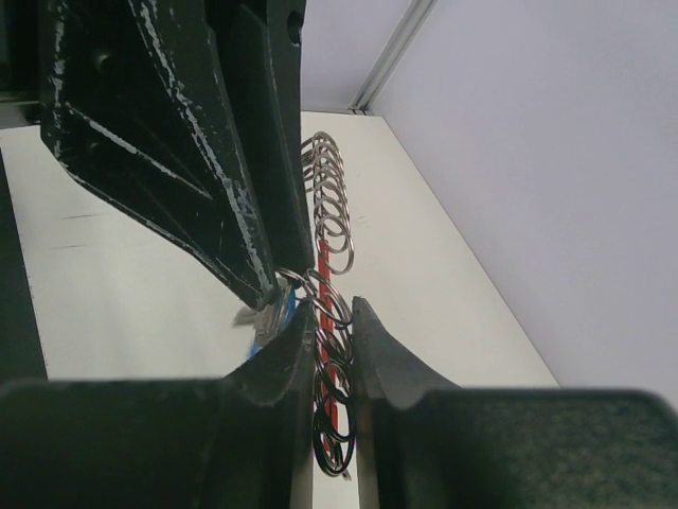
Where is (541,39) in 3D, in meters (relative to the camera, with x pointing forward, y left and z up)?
(0.642, -0.316, 0.345)

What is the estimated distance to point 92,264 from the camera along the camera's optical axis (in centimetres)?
46.3

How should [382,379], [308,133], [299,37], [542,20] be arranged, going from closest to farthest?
[382,379], [299,37], [542,20], [308,133]

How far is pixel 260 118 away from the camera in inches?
5.16

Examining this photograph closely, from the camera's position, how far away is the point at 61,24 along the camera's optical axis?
102 mm

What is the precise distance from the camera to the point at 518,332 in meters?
0.737

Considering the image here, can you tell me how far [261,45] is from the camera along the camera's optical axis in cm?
12.1

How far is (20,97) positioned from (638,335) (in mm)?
738

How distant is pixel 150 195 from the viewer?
5.27 inches

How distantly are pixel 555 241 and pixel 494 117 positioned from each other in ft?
0.790

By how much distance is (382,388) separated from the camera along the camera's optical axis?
0.230ft

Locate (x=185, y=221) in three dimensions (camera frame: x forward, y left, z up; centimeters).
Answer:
(13.2, 4.9, 1.2)

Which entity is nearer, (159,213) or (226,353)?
(159,213)

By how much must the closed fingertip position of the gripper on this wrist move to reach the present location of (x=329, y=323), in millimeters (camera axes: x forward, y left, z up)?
(-19, 2, -3)

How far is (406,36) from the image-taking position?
82.9 cm

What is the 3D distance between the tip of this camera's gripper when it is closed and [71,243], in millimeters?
439

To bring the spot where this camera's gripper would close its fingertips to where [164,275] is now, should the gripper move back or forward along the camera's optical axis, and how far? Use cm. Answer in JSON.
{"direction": "forward", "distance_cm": 34.6}

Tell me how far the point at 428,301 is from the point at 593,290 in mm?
256

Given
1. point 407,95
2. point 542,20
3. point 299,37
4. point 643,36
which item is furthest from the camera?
point 407,95

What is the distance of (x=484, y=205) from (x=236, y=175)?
2.366 ft

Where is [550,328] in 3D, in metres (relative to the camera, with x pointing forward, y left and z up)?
(0.708, -0.362, -0.118)

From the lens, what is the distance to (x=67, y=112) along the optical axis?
119 millimetres

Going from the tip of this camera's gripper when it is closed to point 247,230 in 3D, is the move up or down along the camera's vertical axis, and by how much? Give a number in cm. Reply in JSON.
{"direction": "up", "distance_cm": 2.6}

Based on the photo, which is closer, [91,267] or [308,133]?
[91,267]

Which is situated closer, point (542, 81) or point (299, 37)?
point (299, 37)

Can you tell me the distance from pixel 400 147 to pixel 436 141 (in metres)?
0.094

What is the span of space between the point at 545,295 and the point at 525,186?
7.48 inches
